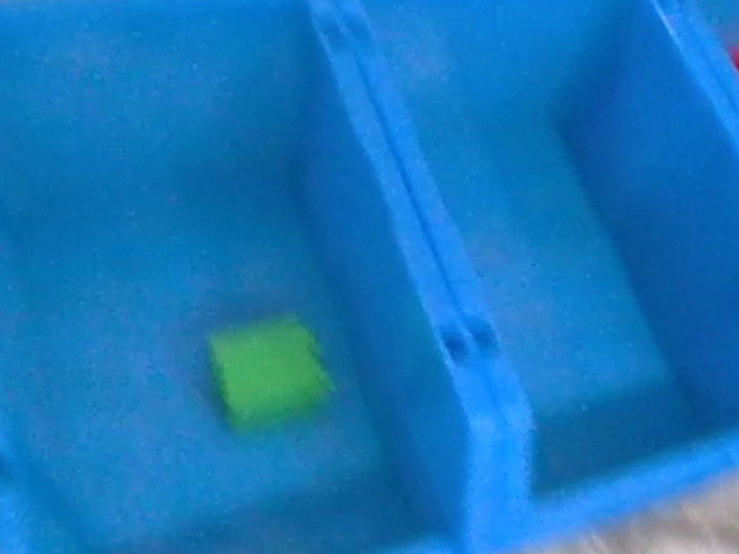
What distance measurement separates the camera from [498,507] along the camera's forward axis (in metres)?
0.29

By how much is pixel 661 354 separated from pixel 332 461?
0.17 m

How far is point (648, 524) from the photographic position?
37.8cm

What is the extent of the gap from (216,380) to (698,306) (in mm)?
222

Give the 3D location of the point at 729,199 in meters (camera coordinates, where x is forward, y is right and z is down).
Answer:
(0.354, 0.153, -0.033)

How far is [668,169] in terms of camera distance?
1.278 feet

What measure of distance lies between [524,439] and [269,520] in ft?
0.42

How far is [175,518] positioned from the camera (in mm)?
352

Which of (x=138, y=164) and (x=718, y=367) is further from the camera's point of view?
(x=138, y=164)

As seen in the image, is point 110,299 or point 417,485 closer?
point 417,485

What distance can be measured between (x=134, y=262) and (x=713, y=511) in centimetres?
29.4

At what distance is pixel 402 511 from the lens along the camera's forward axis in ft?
1.19

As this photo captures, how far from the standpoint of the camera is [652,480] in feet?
1.08

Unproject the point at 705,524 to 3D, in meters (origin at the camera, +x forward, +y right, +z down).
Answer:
(0.381, 0.158, 0.117)

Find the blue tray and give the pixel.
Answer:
(112,20)

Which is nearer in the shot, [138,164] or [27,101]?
[27,101]

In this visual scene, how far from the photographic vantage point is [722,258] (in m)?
0.36

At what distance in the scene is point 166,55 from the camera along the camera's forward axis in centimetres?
36.6
